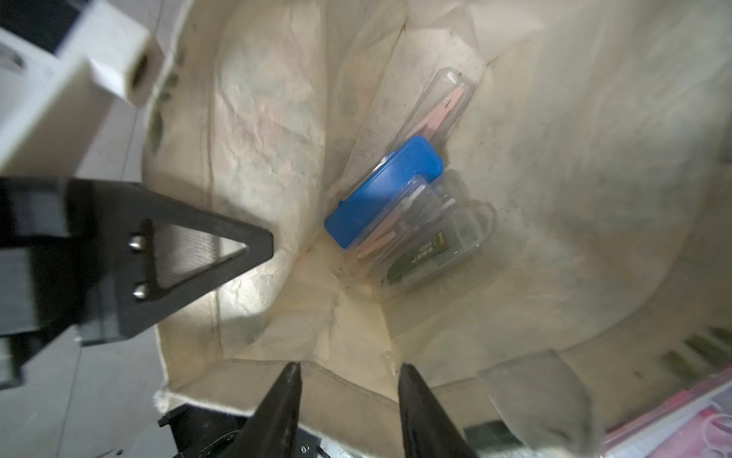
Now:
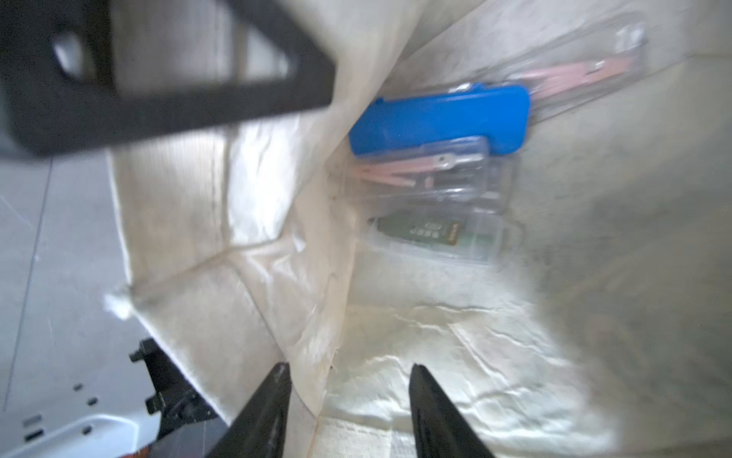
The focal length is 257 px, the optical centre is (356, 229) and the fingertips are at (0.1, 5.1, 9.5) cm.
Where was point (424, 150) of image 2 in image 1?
[388, 209]
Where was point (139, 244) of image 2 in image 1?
[172, 360]
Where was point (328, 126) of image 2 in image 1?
[278, 261]
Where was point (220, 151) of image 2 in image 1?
[213, 296]
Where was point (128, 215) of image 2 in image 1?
[164, 345]
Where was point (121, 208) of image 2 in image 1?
[160, 342]
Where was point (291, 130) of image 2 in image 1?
[252, 274]
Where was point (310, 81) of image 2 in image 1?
[256, 251]
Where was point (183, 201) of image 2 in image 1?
[194, 331]
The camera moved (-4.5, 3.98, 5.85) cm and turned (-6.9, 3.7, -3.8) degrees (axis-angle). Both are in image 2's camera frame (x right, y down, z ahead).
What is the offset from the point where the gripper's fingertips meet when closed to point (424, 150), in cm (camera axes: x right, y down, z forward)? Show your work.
Same point in image 1: (388, 209)
Lens distortion: small, but non-square pixels can throw off triangulation
Depth by eye ~ 24.2 cm
Right of the camera ~ 6.5 cm
Down from the camera ~ -7.0 cm
From the fingertips = (right, down, depth) - fingertips = (6.5, -7.0, 24.2) - (0.1, 5.1, 9.5) = (6.4, -12.1, 14.7) cm
Would closing now pinch that exact spot? no
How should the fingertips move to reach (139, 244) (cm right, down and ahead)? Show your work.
Same point in image 1: (172, 360)
Lens distortion: small, but non-square pixels can throw off triangulation
Depth by eye ~ 8.1 cm
Right of the camera = (x - centre x) * depth / focal length = (139 - 356) * 8.1 / 257 = -6.8 cm
Down from the camera = (y - centre y) * depth / focal length = (244 - 229) * 8.1 / 257 = 0.5 cm
From the fingertips = (right, down, depth) - fingertips = (-6.8, 0.5, 8.1) - (0.1, 5.1, 9.5) = (-6.9, -4.6, -1.4) cm
Would closing now pinch that exact spot? no
